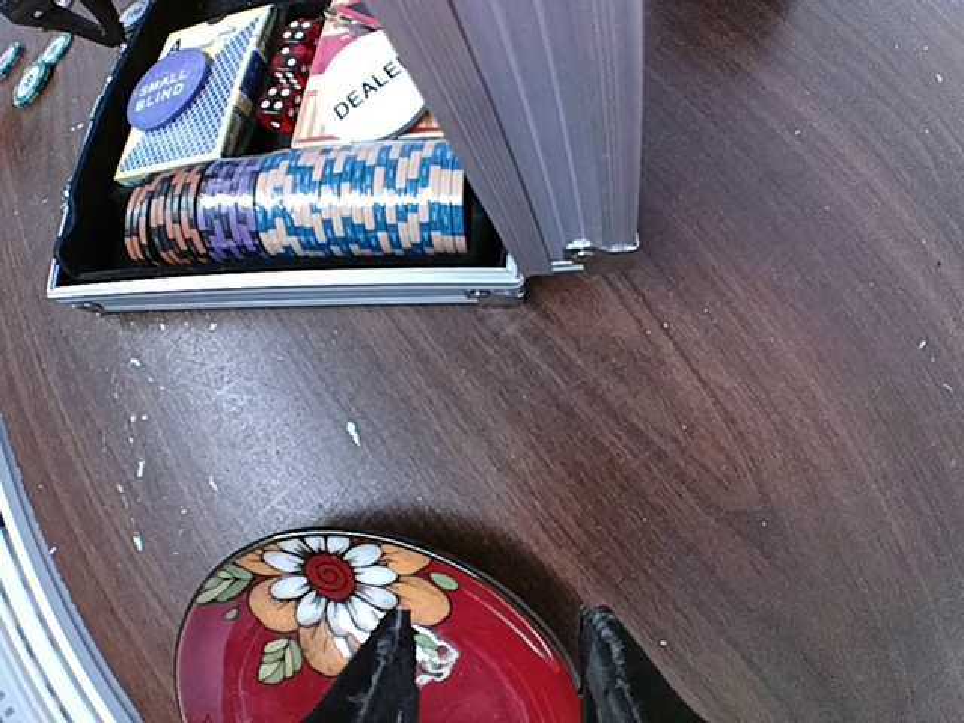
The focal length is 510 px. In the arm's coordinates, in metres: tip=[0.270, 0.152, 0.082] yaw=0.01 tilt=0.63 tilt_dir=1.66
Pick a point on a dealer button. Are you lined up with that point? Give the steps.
Dealer button: pixel (369, 88)
Spot straight below the gripper: (511, 564)
Error right in the picture ≈ -0.043 m
Error up in the picture ≈ 0.162 m
Picture right, in the arm's axes = (cos(yaw), sin(yaw)) = (cos(0.01), sin(0.01)) = (1.000, 0.010)
Picture up, in the arm's axes = (-sin(yaw), cos(yaw)) = (-0.010, 1.000)
Move = error right * picture right + error up * picture up = -0.043 * (1.000, 0.010) + 0.162 * (-0.010, 1.000) = (-0.045, 0.162) m
Target = tip + move = (0.270, 0.152) + (-0.045, 0.162) = (0.225, 0.314) m
Length of the move = sqrt((-0.045)^2 + 0.162^2) = 0.168 m
Lined up (within 0.02 m)? 0.168 >= 0.02, so no
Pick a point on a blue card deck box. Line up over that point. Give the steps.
Blue card deck box: pixel (213, 103)
Spot straight below the gripper: (511, 564)
Error right in the picture ≈ -0.119 m
Error up in the picture ≈ 0.180 m
Picture right, in the arm's axes = (cos(yaw), sin(yaw)) = (cos(0.01), sin(0.01)) = (1.000, 0.010)
Picture up, in the arm's axes = (-sin(yaw), cos(yaw)) = (-0.010, 1.000)
Move = error right * picture right + error up * picture up = -0.119 * (1.000, 0.010) + 0.180 * (-0.010, 1.000) = (-0.121, 0.179) m
Target = tip + move = (0.270, 0.152) + (-0.121, 0.179) = (0.149, 0.331) m
Length of the move = sqrt((-0.121)^2 + 0.179^2) = 0.216 m
Lined up before the move (within 0.02 m)? 0.216 >= 0.02, so no
